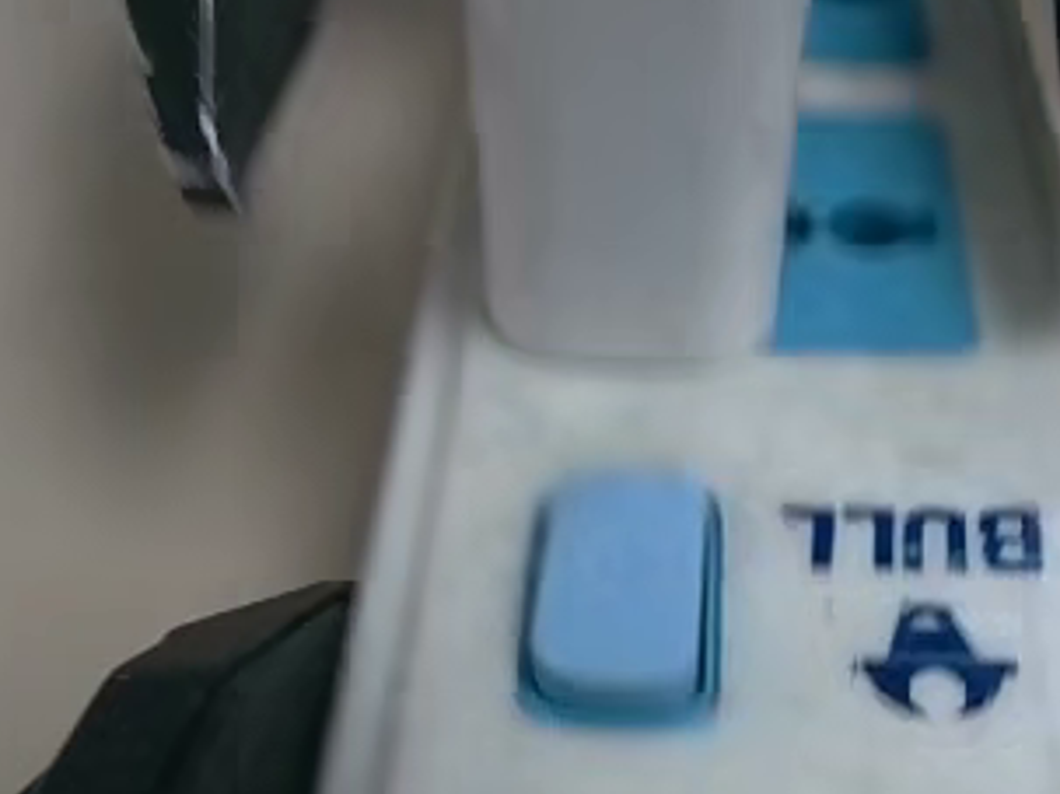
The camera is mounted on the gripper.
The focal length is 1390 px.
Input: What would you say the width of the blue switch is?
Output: 1.2 centimetres
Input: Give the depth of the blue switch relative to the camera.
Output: 8.9 centimetres
